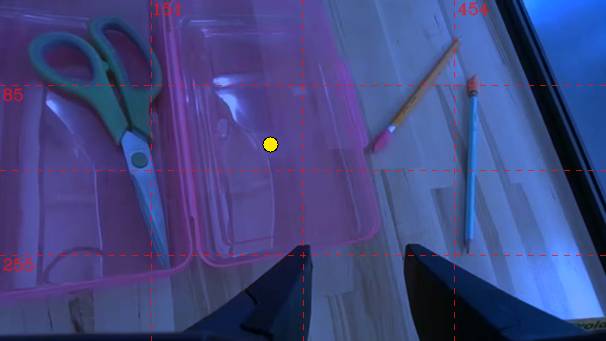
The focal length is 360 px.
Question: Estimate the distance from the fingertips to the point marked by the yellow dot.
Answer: Approx. 20.0 cm

